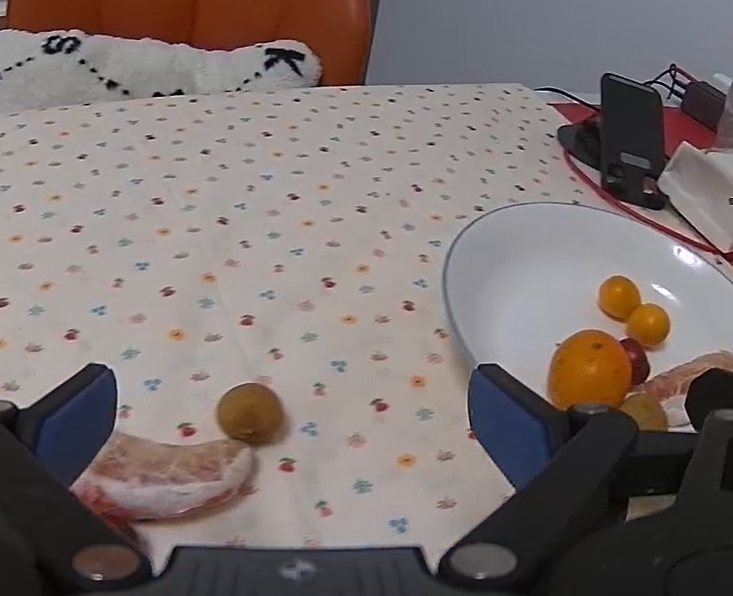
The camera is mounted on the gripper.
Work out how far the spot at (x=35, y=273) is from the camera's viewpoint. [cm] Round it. 31
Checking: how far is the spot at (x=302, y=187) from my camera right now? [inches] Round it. 17
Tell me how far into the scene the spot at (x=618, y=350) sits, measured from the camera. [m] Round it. 0.29
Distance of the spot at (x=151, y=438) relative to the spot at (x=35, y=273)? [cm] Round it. 13
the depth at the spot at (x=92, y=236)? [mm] 346
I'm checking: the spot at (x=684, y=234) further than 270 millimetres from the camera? Yes.
